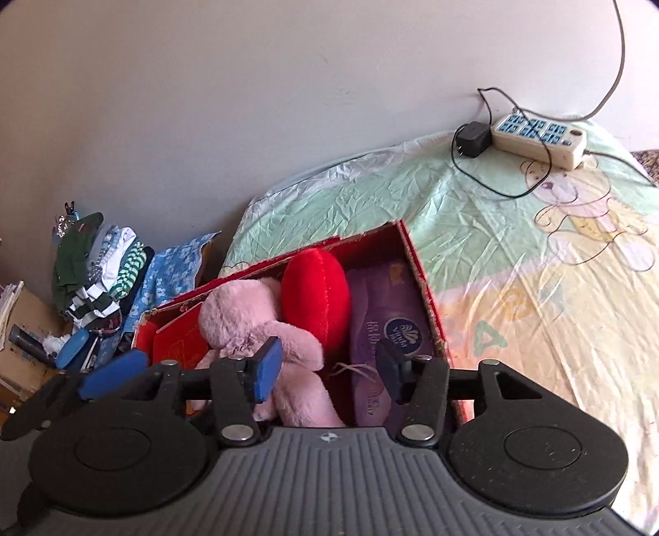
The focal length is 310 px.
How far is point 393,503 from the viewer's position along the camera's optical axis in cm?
3.8

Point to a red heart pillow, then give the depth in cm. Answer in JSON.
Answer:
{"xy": [317, 289], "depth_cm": 20.4}

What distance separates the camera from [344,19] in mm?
378

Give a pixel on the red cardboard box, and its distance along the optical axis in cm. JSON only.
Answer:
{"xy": [412, 258], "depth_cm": 20.5}

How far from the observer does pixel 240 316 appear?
7.76 inches

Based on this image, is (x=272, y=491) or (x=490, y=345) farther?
(x=490, y=345)

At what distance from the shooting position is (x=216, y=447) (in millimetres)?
52

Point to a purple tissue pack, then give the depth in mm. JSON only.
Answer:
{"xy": [391, 326], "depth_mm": 208}

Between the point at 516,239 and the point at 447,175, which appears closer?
the point at 516,239

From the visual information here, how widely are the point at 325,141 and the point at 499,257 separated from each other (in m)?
0.389

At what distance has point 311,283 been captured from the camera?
205mm

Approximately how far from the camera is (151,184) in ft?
2.104

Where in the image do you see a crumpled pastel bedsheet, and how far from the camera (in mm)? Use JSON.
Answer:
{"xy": [515, 264], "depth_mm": 300}

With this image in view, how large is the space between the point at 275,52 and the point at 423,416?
0.558 meters

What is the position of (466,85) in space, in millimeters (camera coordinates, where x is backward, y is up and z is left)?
(-439, 326, -240)

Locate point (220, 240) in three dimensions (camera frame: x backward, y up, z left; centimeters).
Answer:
(-75.7, 7.4, 28.5)

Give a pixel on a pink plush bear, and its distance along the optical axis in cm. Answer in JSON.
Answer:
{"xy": [264, 326], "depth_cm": 20.0}

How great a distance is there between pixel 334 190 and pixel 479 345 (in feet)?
1.218

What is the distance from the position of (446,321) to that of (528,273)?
10.9 centimetres

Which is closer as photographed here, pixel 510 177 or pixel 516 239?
pixel 516 239

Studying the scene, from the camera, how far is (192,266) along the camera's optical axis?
59.0cm

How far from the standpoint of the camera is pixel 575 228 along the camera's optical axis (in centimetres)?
28.8
